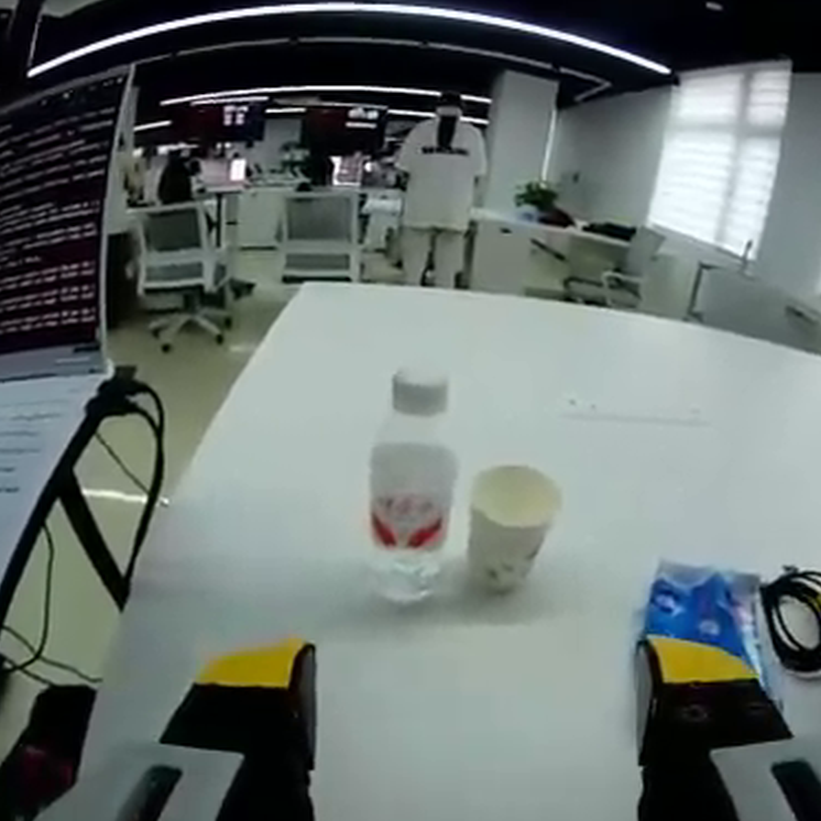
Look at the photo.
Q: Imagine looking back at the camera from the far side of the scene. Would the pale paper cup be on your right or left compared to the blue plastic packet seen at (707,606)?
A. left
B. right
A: B
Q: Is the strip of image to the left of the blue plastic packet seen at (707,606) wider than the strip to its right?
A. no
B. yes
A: B
